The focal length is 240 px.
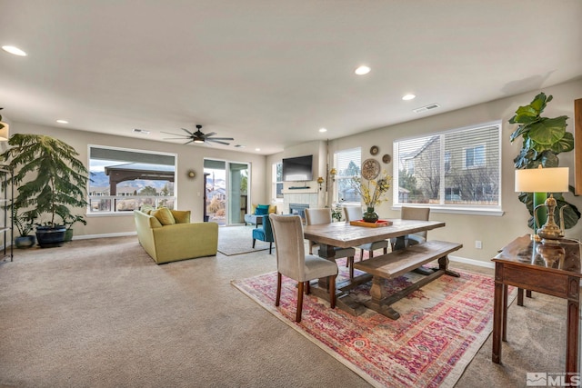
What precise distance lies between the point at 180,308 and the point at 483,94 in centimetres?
467

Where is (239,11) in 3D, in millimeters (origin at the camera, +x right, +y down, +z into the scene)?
(-401, -1426, 1878)

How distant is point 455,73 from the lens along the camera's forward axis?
281 cm

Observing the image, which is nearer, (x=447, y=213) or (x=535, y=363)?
(x=535, y=363)

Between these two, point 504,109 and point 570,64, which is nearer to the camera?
point 570,64

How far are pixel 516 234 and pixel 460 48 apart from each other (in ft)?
9.15

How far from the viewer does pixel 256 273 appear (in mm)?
3383

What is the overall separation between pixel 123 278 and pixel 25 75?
9.08 feet

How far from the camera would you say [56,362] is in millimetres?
1584

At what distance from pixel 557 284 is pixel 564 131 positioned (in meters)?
2.33

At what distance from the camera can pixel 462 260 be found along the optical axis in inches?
156

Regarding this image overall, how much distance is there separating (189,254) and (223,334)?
2.35 meters

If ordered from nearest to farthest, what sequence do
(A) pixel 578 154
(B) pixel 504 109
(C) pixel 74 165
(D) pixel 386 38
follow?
(D) pixel 386 38 < (A) pixel 578 154 < (B) pixel 504 109 < (C) pixel 74 165

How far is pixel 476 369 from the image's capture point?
155cm

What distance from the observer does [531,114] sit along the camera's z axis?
2.80 metres

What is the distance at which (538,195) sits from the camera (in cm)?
268

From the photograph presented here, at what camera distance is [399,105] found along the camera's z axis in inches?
152

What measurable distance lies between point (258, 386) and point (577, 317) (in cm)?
181

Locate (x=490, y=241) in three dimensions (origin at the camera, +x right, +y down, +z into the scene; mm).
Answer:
(3057, 724, 3688)

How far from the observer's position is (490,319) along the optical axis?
2.13 meters

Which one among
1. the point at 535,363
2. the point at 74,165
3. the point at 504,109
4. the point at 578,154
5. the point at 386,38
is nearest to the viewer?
the point at 535,363

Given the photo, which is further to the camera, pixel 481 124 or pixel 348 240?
pixel 481 124

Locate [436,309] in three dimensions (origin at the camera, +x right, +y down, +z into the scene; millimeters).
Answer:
(1411, 1123, 2342)
